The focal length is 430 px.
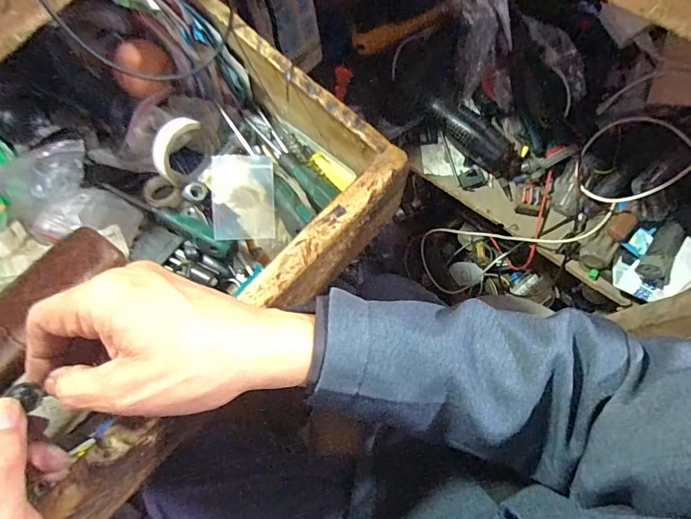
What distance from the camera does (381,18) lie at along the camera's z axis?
2.010 ft

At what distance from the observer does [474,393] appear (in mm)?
253

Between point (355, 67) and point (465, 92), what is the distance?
0.548 ft

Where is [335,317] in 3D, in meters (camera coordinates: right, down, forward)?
(-0.006, 0.033, 0.244)

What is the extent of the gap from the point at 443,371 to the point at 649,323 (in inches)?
15.25

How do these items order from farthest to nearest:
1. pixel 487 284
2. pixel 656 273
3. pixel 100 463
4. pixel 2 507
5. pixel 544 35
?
pixel 487 284
pixel 544 35
pixel 656 273
pixel 100 463
pixel 2 507

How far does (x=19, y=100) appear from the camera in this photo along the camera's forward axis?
392 millimetres

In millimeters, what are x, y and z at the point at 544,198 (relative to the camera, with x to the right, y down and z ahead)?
(276, -85, 596)

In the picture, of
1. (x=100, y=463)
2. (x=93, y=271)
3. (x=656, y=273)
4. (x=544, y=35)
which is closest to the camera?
(x=100, y=463)

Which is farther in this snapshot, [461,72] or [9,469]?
[461,72]

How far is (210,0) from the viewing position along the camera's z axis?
1.112 feet

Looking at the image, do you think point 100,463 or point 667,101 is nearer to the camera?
point 100,463

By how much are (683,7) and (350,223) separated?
22.2 cm

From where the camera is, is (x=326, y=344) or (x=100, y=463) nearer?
(x=326, y=344)

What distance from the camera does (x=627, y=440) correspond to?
0.772 ft

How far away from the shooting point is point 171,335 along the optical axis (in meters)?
0.21

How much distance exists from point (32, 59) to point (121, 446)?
0.32 meters

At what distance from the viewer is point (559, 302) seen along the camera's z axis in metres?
0.78

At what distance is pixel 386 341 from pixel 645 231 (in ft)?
1.52

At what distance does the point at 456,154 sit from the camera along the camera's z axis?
63.2cm

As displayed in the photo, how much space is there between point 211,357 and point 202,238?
0.602 feet

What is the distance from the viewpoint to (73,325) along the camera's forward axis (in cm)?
21.5

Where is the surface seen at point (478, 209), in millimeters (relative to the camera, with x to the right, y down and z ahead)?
(189, -70, 608)
